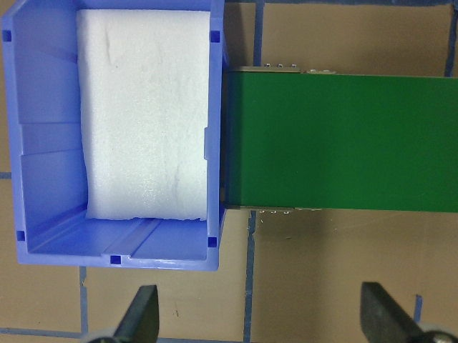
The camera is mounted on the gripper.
[request] Teleop check — nudging the hand 60 centimeters forward, would it still be short of the foam at (x=144, y=58)? Answer yes or no.
[reply] No.
[request] Which way and how far, horizontally and vertically, to line the fingers up with the foam at (x=144, y=58)? (in cm) Use signs: + is left and up.
[reply] +11.7, +16.8
